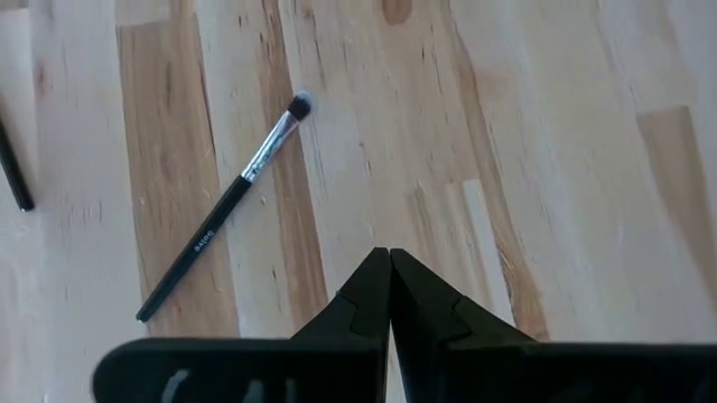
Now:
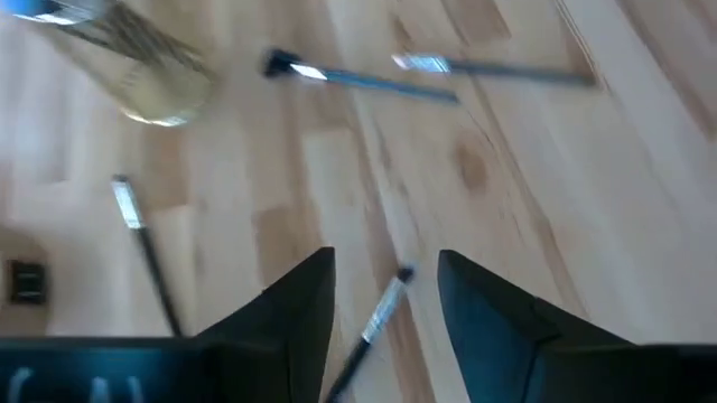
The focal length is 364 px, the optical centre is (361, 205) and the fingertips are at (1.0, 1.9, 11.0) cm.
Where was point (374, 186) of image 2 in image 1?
[274, 6]
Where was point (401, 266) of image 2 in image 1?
[295, 99]
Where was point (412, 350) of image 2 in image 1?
[301, 204]
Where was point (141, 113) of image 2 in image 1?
out of view
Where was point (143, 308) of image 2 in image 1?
out of view
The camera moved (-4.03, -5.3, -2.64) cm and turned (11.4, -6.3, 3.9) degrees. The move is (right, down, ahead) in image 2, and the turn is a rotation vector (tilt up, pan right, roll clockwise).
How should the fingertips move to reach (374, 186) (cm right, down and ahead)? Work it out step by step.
Same point in image 1: (274, 6)
Lens distortion: small
Without the rotation = (274, 6) rotated by (-11.4, 6.3, -3.9) degrees = (311, 99)
Parallax in y = 99 - 186 = -87 px
Pixels from centre = 99 - 205 = -106 px
Depth = (focal length * move down - pixels from centre * move ahead) / parallax = (364 * (-5.3) - (-106) * (-2.64)) / (-87) = (-1929.2 - 279.84) / (-87) = -2209.04 / (-87) = 25.4 cm
Right of the camera = (x - centre x) * depth / focal length = (374 - 361) * 25.4 / 364 = 0.9 cm
Down from the camera = (y - centre y) * depth / focal length = (186 - 205) * 25.4 / 364 = -1.3 cm
From the fingertips = (right, down, depth) - fingertips = (0.9, -1.3, 25.4) - (1.0, 1.9, 11.0) = (-0.1, -3.2, 14.4) cm
Would the fingertips close on that exact spot? no
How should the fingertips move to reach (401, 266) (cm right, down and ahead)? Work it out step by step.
Same point in image 1: (295, 99)
Lens distortion: small
Without the rotation = (295, 99) rotated by (-11.4, 6.3, -3.9) degrees = (333, 178)
Parallax in y = 178 - 266 = -88 px
Pixels from centre = 178 - 205 = -27 px
Depth = (focal length * move down - pixels from centre * move ahead) / parallax = (364 * (-5.3) - (-27) * (-2.64)) / (-88) = (-1929.2 - 71.28) / (-88) = -2000.48 / (-88) = 22.7 cm
Right of the camera = (x - centre x) * depth / focal length = (401 - 361) * 22.7 / 364 = 2.5 cm
Down from the camera = (y - centre y) * depth / focal length = (266 - 205) * 22.7 / 364 = 3.8 cm
From the fingertips = (right, down, depth) - fingertips = (2.5, 3.8, 22.7) - (1.0, 1.9, 11.0) = (1.5, 1.9, 11.7) cm
Would the fingertips close on that exact spot? no
